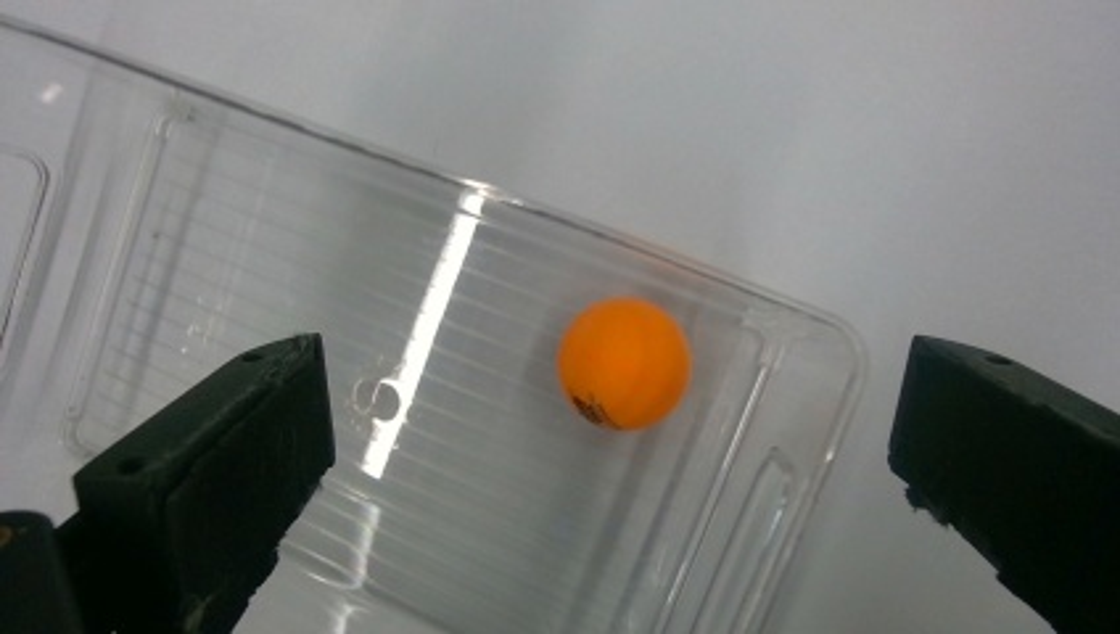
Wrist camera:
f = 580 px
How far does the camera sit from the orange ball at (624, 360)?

It's roughly 167 mm from the lens.

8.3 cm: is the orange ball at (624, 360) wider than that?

No

